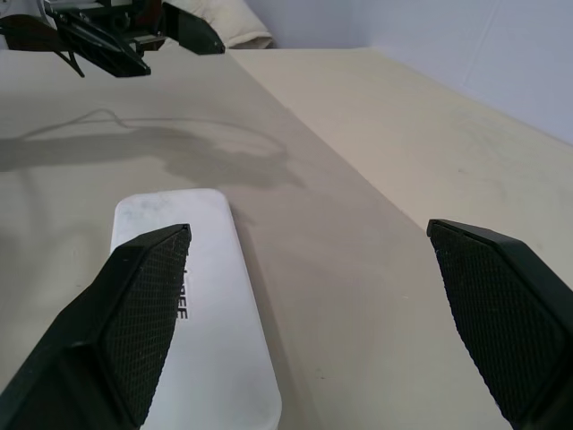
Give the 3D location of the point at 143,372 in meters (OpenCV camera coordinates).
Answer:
(-0.027, 0.031, 0.069)

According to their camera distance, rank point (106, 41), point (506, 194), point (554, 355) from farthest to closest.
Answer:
point (506, 194) → point (106, 41) → point (554, 355)

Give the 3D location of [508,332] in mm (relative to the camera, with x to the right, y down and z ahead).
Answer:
(45, 23, 68)

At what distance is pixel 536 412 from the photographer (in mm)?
61

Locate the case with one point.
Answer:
(201,295)

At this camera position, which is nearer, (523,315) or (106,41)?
(523,315)

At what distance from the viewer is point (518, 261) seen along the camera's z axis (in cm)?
6.9

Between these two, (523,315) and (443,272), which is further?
(443,272)

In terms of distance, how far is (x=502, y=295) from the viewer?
0.069m

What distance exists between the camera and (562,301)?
60mm

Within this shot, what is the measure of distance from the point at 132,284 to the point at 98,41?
0.238 m

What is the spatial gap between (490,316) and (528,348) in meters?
0.011

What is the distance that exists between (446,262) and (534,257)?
2.4cm

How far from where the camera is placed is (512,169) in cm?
52.2

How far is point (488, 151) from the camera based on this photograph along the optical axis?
56.0cm

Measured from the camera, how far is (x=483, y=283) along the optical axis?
0.075 metres

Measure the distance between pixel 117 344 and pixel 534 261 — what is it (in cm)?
8.0

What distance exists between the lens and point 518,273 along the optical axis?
0.066 meters
